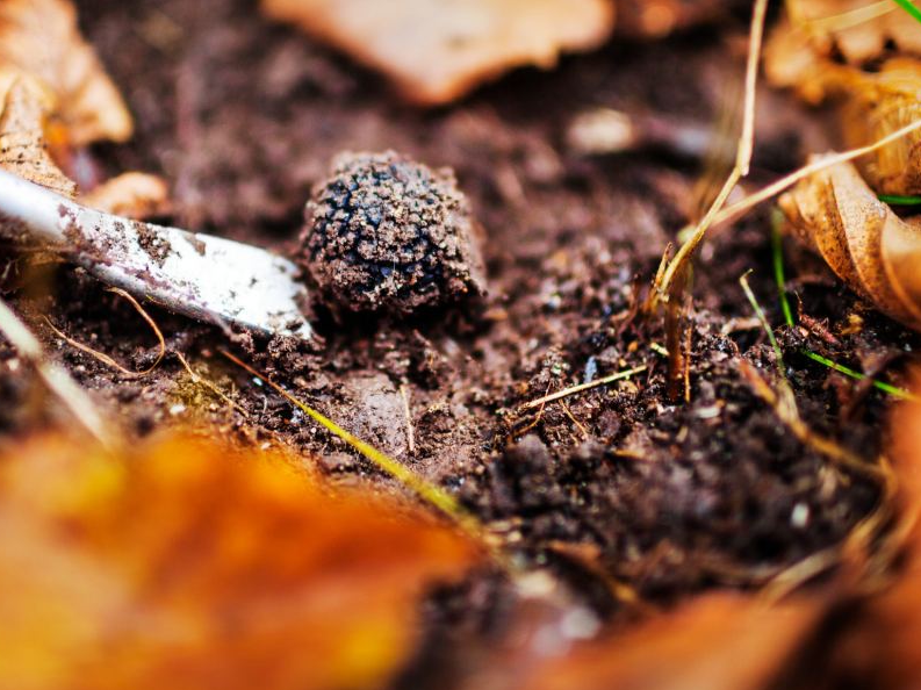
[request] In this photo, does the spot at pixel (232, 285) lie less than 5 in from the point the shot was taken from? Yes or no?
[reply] no
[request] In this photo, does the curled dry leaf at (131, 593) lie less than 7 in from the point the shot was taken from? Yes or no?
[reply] yes
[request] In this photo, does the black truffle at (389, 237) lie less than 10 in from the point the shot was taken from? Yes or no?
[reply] yes
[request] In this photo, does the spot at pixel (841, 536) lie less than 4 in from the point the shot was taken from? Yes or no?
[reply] no
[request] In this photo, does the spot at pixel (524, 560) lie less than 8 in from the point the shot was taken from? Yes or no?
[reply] yes
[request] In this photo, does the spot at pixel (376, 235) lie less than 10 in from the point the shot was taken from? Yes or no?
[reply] yes
